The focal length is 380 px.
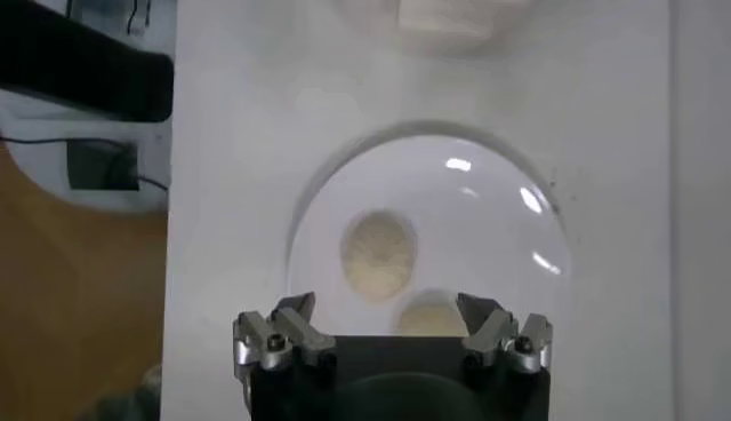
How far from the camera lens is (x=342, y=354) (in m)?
0.155

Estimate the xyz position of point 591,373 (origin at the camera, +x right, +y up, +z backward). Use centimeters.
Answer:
(26.0, -18.9, -43.6)

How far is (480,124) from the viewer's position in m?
0.435

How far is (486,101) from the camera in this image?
0.435 metres

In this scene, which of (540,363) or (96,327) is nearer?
(540,363)

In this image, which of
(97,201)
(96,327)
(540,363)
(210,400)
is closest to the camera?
(540,363)

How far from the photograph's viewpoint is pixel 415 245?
424 millimetres

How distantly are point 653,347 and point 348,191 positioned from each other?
1.331ft

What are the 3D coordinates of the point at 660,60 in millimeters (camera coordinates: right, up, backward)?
(352, 183, -448)

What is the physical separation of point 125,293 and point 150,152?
0.501 m

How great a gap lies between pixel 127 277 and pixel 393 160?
3.591 feet

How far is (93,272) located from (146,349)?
0.288 m

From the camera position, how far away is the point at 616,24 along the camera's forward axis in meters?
0.446

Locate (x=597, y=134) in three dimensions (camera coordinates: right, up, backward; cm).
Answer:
(27.2, 9.2, -44.2)

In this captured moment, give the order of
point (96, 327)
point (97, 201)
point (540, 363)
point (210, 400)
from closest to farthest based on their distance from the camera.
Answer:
point (540, 363), point (210, 400), point (97, 201), point (96, 327)

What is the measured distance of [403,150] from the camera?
41.6cm

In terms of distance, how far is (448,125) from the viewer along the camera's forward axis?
1.419 ft

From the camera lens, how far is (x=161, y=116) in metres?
0.926

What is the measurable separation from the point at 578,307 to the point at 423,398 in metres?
0.387

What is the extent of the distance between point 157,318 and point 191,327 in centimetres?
89.0

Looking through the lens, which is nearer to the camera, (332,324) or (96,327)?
(332,324)

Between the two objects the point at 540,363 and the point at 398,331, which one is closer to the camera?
the point at 540,363

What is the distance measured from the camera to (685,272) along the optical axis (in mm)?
441
